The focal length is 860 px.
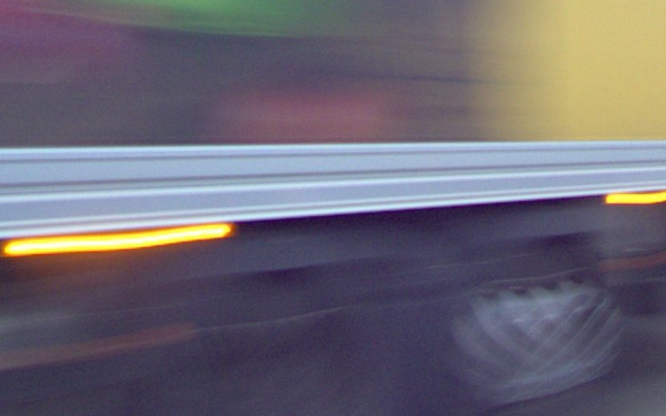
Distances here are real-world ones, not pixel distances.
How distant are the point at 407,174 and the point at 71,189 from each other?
114 centimetres

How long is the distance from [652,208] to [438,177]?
1.91m

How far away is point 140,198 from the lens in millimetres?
2590

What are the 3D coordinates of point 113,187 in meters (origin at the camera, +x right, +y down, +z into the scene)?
(-0.62, -0.06, 2.59)

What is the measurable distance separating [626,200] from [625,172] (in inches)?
28.6

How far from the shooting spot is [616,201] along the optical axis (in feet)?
15.2

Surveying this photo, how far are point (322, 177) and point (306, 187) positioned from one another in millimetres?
118

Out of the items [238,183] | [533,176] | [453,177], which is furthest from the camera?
[533,176]

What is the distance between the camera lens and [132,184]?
8.57 ft

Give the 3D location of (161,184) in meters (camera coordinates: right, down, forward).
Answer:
(-0.51, -0.07, 2.69)

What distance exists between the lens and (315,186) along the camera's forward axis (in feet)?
9.46

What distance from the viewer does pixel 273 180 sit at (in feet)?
9.21

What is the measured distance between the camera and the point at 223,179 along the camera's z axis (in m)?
2.72

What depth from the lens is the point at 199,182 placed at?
2687 mm

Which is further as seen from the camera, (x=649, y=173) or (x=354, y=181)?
(x=649, y=173)

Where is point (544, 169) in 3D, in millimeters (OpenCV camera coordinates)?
(873, -148, 3459)

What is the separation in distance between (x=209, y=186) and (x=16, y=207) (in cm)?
52

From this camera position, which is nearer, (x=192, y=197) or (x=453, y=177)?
(x=192, y=197)

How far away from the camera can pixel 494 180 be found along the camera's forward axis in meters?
3.28

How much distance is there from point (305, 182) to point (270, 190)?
0.13 m

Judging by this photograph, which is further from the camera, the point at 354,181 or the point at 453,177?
the point at 453,177

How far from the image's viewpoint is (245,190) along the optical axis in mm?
2739

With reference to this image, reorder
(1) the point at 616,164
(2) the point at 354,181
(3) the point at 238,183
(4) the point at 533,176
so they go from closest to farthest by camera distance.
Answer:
(3) the point at 238,183
(2) the point at 354,181
(4) the point at 533,176
(1) the point at 616,164
